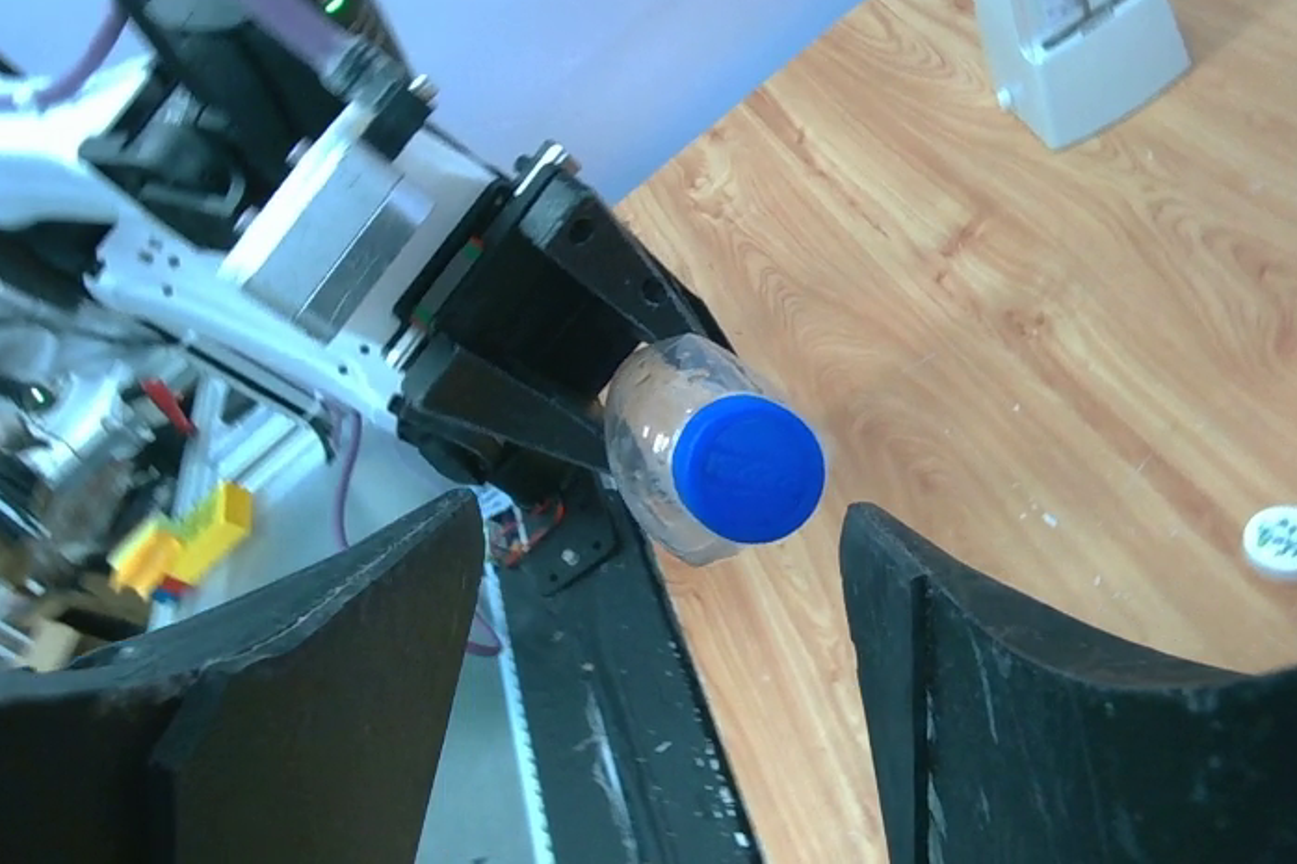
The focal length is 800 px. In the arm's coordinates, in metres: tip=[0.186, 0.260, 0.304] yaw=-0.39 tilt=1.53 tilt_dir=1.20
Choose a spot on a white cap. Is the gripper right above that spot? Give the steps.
White cap: at (1286, 537)
Spot straight below the gripper: (690, 534)
Gap right in the picture ≈ 0.128 m
Gap up in the picture ≈ 0.082 m
Picture right, in the arm's axes = (cos(yaw), sin(yaw)) = (cos(-0.39), sin(-0.39)) = (0.925, -0.380)
Picture up, in the arm's axes = (-sin(yaw), cos(yaw)) = (0.380, 0.925)
Move = gap right × picture right + gap up × picture up = 0.128 × (0.925, -0.380) + 0.082 × (0.380, 0.925) = (0.150, 0.027) m
New position = tip + move = (0.186, 0.260) + (0.150, 0.027) = (0.336, 0.287) m
Distance to move = √(0.150² + 0.027²) = 0.152 m
Lined up (within 0.02 m)? 0.152 ≥ 0.02, so no
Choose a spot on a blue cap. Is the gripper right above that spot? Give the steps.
Blue cap: at (749, 454)
Spot straight below the gripper: (690, 534)
Gap right in the picture ≈ 0.014 m
Gap up in the picture ≈ 0.013 m
Picture right, in the arm's axes = (cos(yaw), sin(yaw)) = (cos(-0.39), sin(-0.39)) = (0.925, -0.380)
Picture up, in the arm's axes = (-sin(yaw), cos(yaw)) = (0.380, 0.925)
Move = gap right × picture right + gap up × picture up = 0.014 × (0.925, -0.380) + 0.013 × (0.380, 0.925) = (0.018, 0.007) m
New position = tip + move = (0.186, 0.260) + (0.018, 0.007) = (0.204, 0.267) m
Distance to move = √(0.018² + 0.007²) = 0.019 m
Lined up (within 0.02 m)? 0.019 < 0.02, so yes
